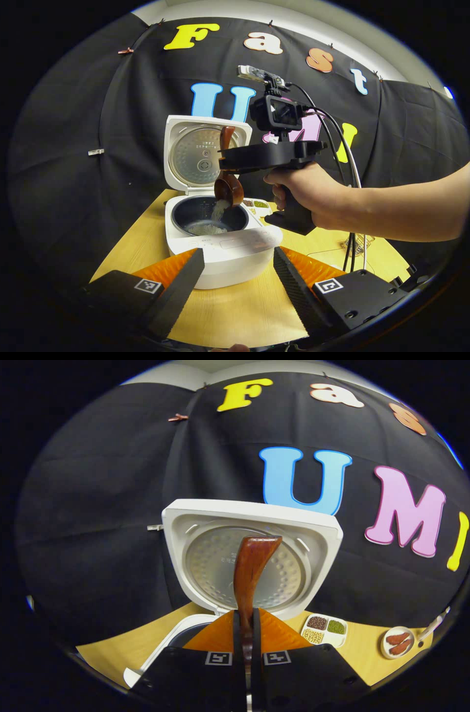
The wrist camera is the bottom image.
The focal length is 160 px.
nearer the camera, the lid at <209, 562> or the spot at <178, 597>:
the lid at <209, 562>
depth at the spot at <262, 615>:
4.6 in
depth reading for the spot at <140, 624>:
31.4 in
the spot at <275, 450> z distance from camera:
18.4 in
